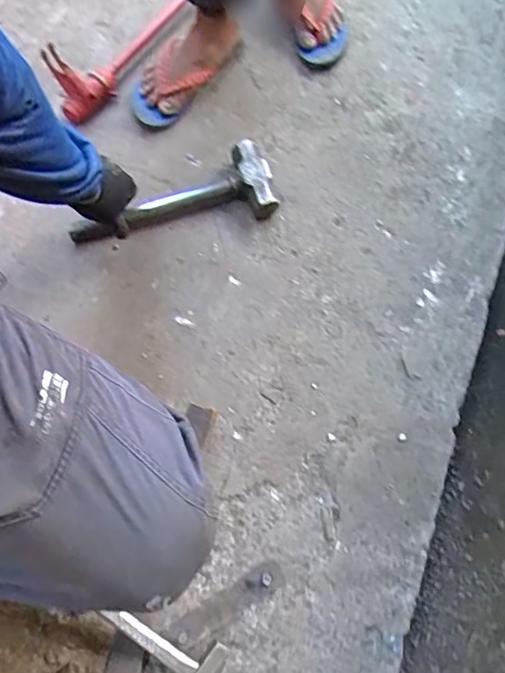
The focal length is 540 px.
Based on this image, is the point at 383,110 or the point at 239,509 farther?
the point at 383,110

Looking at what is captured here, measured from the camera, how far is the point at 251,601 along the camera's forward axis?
70.9 centimetres

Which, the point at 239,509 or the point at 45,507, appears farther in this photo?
the point at 239,509

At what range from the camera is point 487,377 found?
37.93 inches

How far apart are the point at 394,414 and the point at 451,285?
244mm

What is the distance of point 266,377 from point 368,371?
0.157 m

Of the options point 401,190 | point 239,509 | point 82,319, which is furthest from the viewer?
point 401,190

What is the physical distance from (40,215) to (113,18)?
441 millimetres

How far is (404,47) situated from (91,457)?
3.124ft

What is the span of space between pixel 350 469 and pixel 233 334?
0.875ft

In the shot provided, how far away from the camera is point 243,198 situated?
869 mm

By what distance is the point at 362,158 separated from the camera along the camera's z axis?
946 millimetres

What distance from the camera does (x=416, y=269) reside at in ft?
2.903

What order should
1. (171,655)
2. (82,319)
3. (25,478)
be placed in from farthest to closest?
(82,319), (171,655), (25,478)

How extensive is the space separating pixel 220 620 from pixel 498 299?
73.2cm

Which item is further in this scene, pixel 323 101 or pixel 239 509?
pixel 323 101

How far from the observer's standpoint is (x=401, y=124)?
0.945 metres

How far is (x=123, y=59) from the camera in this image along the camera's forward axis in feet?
3.200

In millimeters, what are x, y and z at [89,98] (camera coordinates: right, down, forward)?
(-279, -408, 917)

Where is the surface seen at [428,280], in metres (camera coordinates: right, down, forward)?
(0.289, -0.092, 0.883)

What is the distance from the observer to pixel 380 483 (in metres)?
0.768

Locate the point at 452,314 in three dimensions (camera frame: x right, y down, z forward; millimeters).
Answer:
(322, -36, 861)

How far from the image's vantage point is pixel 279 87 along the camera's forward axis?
95.4 cm
